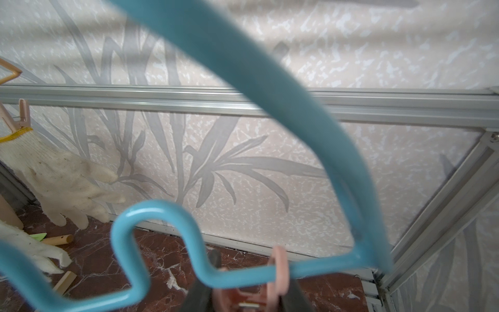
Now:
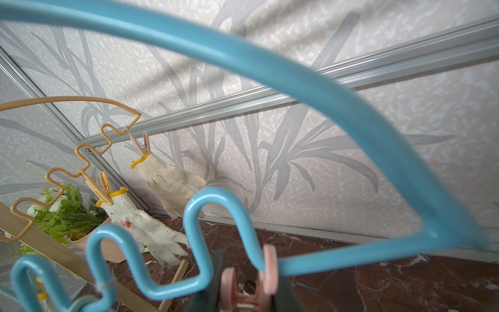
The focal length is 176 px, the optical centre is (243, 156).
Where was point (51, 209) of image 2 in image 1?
out of view
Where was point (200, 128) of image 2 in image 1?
[115, 114]
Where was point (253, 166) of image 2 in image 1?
[176, 170]
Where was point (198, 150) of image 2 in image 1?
[111, 139]
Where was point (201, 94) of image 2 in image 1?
[117, 73]
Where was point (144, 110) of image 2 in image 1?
[31, 69]
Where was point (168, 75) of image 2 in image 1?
[71, 34]
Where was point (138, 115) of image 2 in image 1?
[16, 72]
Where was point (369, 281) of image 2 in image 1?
hidden
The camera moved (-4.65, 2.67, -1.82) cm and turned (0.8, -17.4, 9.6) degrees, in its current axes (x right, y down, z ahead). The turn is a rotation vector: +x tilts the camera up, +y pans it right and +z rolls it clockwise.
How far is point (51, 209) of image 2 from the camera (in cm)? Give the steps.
In image 1: out of view, so can't triangulate
Depth by eye ≈ 50.6 cm
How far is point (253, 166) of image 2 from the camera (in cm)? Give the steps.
In image 1: (176, 170)
Lens distortion: small
With the camera's turn undone = (176, 170) rotated by (-0.8, 17.4, -9.6) degrees = (235, 178)
Parallax in x = 235 - 253 = -18 px
Pixels from centre = 235 - 243 = -8 px
Depth = (focal length * move right - pixels from centre * move ahead) / parallax = (176 * (-4.65) - (-8) * (-1.82)) / (-18) = (-818.4 - 14.56) / (-18) = -832.96 / (-18) = 46.3 cm
